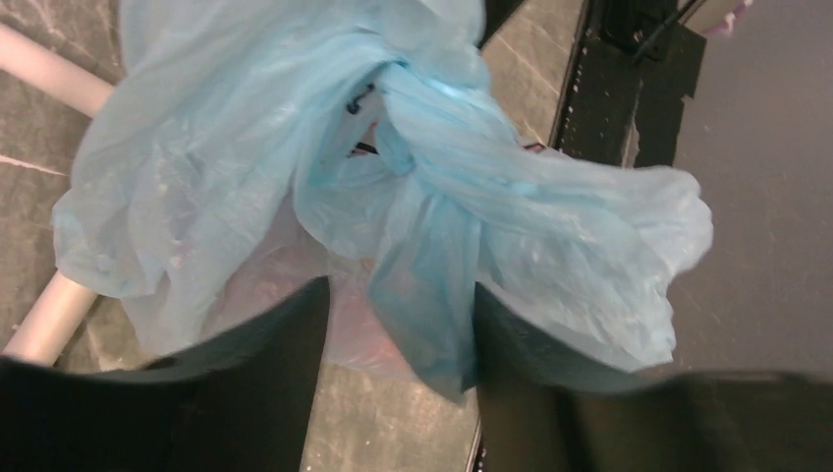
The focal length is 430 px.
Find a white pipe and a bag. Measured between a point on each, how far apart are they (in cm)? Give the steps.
White pipe: at (56, 315), depth ≈ 25.1 cm
Bag: at (221, 206), depth ≈ 15.2 cm
Offset across the image ≈ 15.6 cm
Depth offset = 25.1 - 15.2 = 9.9 cm
Distance = √(offset across the image² + depth offset²) = √(15.6² + 9.9²) = 18.5 cm
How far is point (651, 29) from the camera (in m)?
0.391
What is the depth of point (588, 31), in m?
0.383
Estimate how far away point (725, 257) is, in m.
0.398
